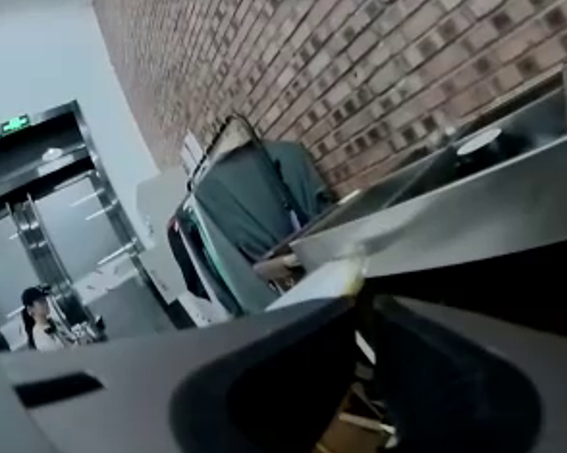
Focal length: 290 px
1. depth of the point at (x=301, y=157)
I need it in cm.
112.8
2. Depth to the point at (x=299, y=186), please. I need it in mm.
1108
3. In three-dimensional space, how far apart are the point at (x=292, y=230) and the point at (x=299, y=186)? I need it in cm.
17.3
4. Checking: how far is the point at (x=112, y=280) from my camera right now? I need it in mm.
3091
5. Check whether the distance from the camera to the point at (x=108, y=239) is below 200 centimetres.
nope
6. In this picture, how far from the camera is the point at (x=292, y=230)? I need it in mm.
1061
